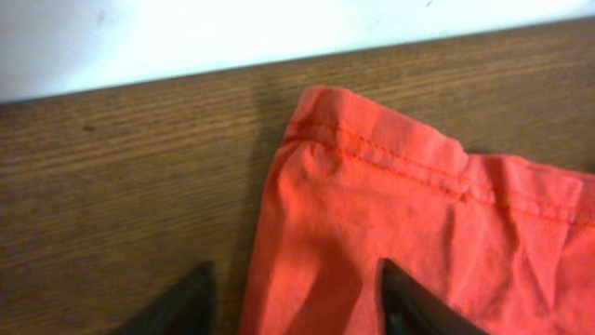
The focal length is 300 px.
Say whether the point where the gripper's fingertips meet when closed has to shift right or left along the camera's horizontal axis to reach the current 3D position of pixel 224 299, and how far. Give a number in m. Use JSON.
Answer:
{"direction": "left", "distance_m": 0.023}

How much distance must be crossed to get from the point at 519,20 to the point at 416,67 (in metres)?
0.061

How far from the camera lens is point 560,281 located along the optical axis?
4.52 inches

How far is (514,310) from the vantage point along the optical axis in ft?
0.345

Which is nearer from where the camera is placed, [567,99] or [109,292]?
[109,292]

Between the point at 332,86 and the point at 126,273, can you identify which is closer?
the point at 126,273

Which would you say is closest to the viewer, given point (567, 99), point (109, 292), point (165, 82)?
point (109, 292)

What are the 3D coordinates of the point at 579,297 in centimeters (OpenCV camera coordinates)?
(10.6, 4.9, 11.3)

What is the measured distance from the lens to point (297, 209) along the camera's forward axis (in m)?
0.104

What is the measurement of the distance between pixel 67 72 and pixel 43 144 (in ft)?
0.089

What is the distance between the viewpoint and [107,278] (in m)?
0.096

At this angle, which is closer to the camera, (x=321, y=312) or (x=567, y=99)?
(x=321, y=312)

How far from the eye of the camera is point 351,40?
4.99 inches

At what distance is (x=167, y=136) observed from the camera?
112mm

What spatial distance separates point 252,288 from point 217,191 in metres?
0.036

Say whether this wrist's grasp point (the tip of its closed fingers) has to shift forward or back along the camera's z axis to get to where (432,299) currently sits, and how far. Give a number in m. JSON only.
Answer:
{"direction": "back", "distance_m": 0.028}

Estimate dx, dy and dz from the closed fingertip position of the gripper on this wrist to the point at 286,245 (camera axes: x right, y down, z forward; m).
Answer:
(-0.003, -0.008, 0.006)

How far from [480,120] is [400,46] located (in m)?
0.048

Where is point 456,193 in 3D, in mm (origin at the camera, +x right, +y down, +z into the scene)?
(60, 9, 114)

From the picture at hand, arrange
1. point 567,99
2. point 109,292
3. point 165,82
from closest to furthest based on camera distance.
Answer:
point 109,292 < point 165,82 < point 567,99

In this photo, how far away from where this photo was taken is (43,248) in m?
0.097

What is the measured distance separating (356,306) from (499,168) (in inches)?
3.10

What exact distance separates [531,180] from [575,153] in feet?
0.099

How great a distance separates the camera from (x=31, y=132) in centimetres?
10.7

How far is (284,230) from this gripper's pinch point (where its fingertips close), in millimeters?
15

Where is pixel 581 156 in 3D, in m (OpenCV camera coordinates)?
(0.125, -0.005, 0.132)

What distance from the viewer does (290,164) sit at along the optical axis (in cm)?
10.9
